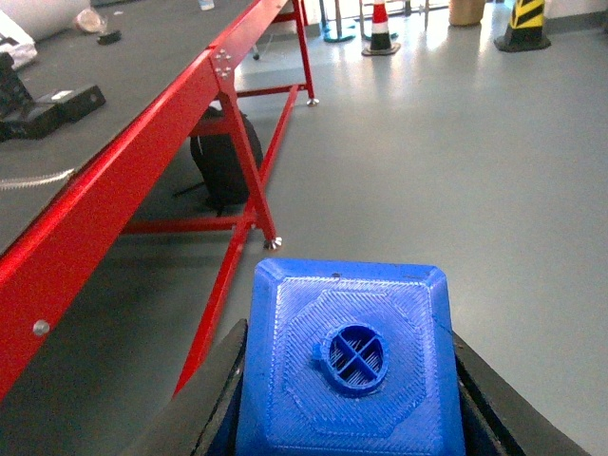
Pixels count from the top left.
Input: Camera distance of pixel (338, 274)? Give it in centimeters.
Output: ~7.9 centimeters
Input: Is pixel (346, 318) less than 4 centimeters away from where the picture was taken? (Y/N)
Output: N
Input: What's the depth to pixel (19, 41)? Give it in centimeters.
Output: ~124.5 centimeters
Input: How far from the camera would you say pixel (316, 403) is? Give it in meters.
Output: ~0.069 meters
